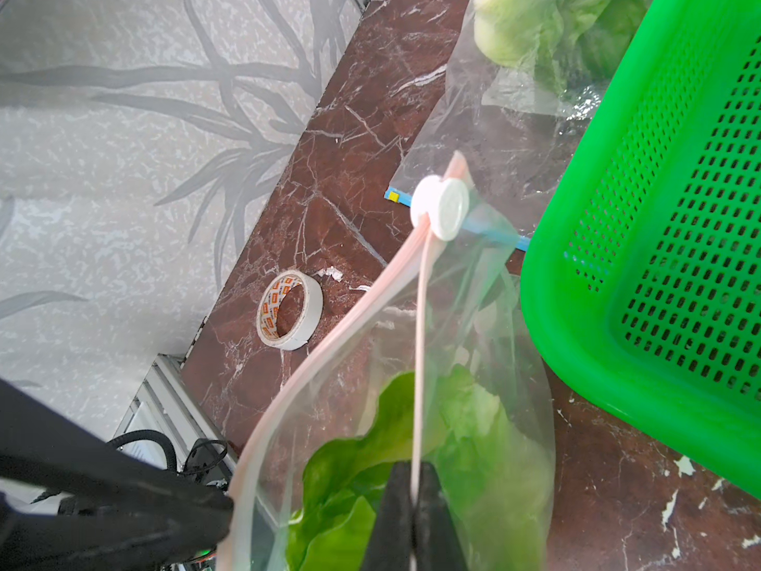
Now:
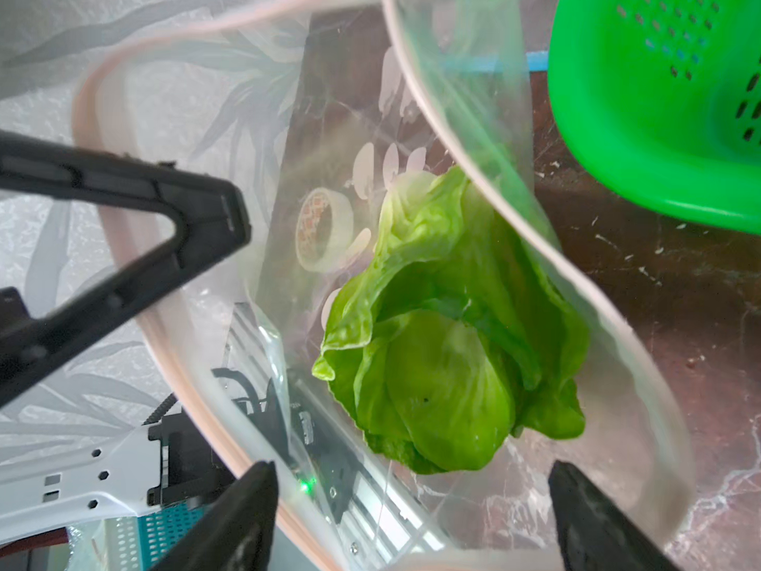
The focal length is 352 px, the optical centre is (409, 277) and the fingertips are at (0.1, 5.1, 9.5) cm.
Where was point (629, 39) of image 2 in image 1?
[568, 273]
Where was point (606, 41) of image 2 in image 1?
[556, 272]
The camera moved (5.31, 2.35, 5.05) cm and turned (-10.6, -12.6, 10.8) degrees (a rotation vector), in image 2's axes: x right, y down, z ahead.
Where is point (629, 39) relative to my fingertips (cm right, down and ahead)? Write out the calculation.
Match in image 1: (568, 273)
Lens distortion: small, but non-square pixels can throw off triangulation
Depth by eye ~ 14.2 cm
Right of the camera ~ 8.9 cm
Down from the camera ~ -9.0 cm
From the fingertips = (right, down, depth) - fingertips = (8.9, -9.0, 14.2) - (0.1, 5.1, 9.5) = (8.8, -14.1, 4.7) cm
If I closed now, would that point be between the fingertips? no
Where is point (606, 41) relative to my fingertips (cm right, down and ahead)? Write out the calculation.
Match in image 1: (556, 272)
Lens distortion: small, but non-square pixels can throw off triangulation
Depth by eye ~ 13.4 cm
Right of the camera ~ 7.5 cm
Down from the camera ~ -8.4 cm
From the fingertips = (right, down, depth) - fingertips = (7.5, -8.4, 13.4) - (0.1, 5.1, 9.5) = (7.4, -13.5, 3.9) cm
If I closed now, would that point be between the fingertips? no
